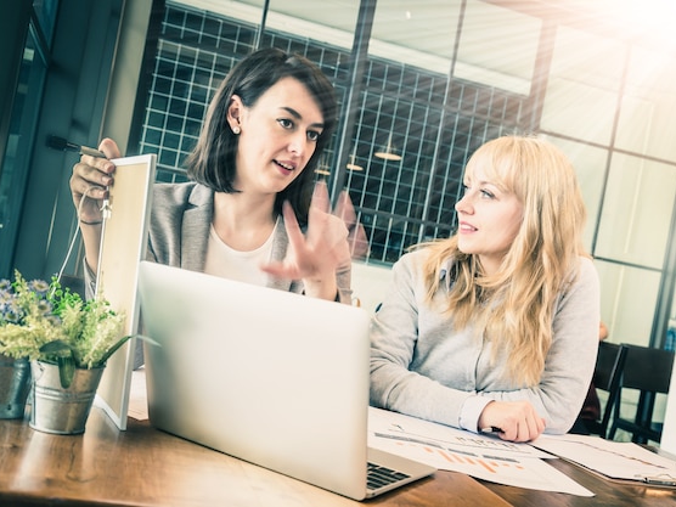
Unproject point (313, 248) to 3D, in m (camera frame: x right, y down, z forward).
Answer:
(-0.06, -0.01, 1.71)

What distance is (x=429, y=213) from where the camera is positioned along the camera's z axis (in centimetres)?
612

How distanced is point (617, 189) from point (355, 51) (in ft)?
9.39

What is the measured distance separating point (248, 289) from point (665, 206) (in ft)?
21.2

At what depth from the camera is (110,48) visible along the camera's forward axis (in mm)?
3771

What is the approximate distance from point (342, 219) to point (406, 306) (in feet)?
1.01

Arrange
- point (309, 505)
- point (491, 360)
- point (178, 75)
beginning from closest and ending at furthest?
point (309, 505) → point (491, 360) → point (178, 75)

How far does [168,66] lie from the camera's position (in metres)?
5.12

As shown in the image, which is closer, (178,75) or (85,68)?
(85,68)

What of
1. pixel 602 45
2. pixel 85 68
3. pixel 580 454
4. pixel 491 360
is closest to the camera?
pixel 580 454

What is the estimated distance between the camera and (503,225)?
1822 millimetres

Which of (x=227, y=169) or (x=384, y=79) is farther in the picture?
(x=384, y=79)

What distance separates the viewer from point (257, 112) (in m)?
1.90

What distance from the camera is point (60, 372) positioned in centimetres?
81

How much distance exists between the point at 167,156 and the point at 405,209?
2216 millimetres

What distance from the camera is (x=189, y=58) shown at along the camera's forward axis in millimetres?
5206

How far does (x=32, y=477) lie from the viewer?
67 centimetres

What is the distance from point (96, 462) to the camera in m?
0.75

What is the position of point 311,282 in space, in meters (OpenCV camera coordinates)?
(-0.06, 0.07, 1.61)

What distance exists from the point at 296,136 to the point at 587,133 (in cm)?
527

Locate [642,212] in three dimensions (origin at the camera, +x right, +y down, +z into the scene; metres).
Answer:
(2.83, -0.38, 6.48)

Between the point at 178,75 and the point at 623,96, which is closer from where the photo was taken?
the point at 178,75

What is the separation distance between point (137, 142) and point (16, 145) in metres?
2.26
